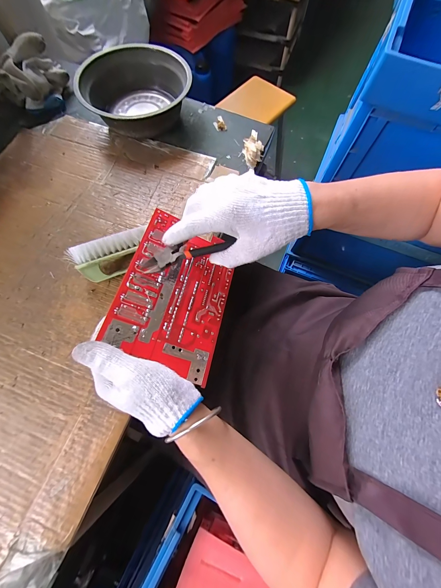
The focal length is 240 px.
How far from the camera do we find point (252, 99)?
3.334ft

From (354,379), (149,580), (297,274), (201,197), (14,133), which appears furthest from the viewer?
(297,274)

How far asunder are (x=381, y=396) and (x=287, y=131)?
69.88 inches

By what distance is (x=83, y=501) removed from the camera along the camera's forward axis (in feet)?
0.855

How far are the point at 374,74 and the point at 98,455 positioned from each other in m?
0.635

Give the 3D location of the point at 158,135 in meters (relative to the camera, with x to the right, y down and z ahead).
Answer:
(-0.112, -0.284, 0.436)

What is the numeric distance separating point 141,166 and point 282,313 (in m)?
0.381

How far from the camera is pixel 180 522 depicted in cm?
41.9

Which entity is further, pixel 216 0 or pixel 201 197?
pixel 216 0

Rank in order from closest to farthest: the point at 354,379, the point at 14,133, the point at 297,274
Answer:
1. the point at 354,379
2. the point at 14,133
3. the point at 297,274

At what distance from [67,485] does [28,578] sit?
3.01 inches

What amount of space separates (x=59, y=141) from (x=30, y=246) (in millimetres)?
214

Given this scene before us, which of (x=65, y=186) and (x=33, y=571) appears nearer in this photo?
(x=33, y=571)

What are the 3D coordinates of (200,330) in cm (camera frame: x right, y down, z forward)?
(-2.5, 4.5, 29.8)

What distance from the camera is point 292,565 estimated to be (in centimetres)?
21.4

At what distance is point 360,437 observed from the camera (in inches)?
7.61

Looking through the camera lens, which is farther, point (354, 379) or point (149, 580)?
point (149, 580)

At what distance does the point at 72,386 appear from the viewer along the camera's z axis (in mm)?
301

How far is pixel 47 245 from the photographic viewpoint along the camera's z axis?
14.40 inches

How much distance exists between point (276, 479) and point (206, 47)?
1694 millimetres

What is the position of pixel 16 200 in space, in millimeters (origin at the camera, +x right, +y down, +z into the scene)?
(-330, -151, 392)

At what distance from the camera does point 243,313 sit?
49.9 cm

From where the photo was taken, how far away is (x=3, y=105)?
45.4cm
